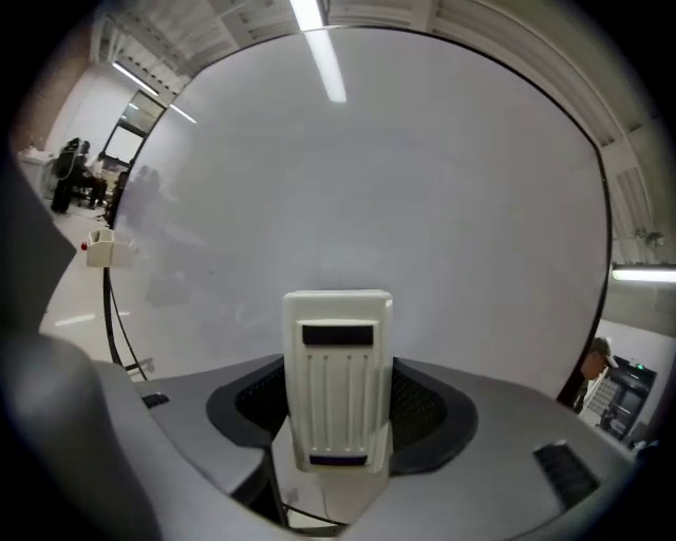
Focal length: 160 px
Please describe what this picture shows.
A fisheye view shows a grey gripper holding a cream ribbed plastic block in front of a large, glossy white board, with parts of an indoor room and a person in a cap visible around the edges.
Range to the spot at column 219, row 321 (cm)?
11.1
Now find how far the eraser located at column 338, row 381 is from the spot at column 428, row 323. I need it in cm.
6.3
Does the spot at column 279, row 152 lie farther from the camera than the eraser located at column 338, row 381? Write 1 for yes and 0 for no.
1
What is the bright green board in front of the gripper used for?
The board is white, not green.
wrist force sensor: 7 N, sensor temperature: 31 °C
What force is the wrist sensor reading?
7 N
